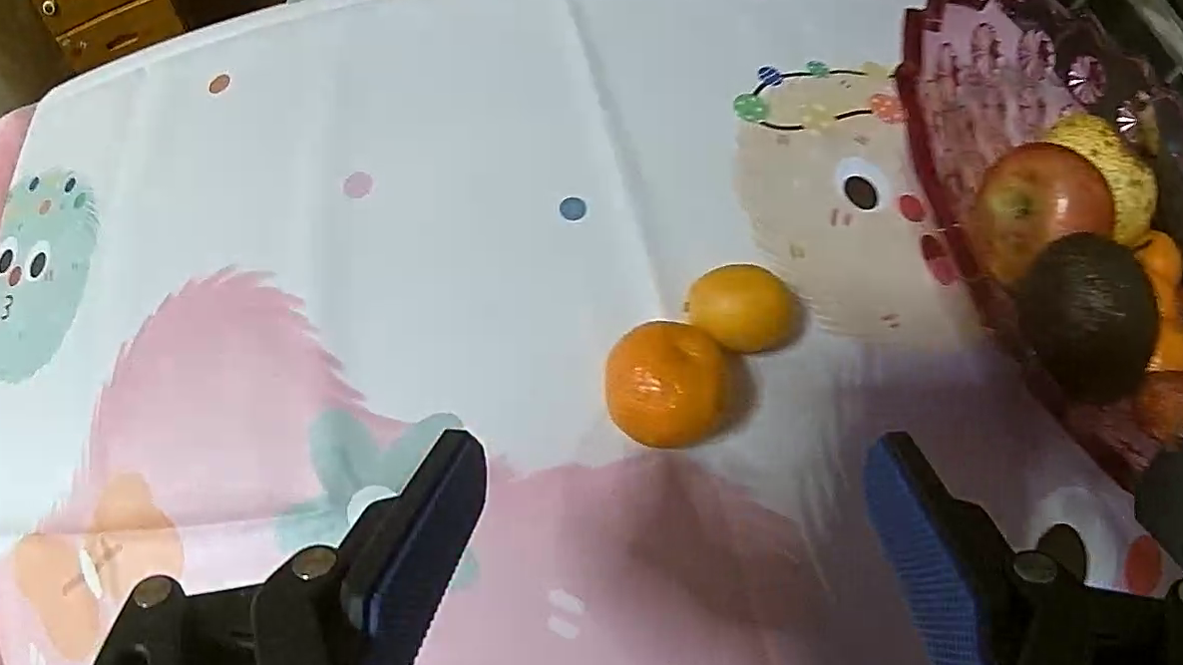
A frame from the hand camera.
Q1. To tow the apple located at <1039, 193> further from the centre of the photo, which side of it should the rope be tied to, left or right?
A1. right

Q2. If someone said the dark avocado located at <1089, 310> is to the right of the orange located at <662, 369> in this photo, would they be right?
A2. yes

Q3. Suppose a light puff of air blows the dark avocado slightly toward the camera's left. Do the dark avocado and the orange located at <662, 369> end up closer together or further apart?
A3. closer together

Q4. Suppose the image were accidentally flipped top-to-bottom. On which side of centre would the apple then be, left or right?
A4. right

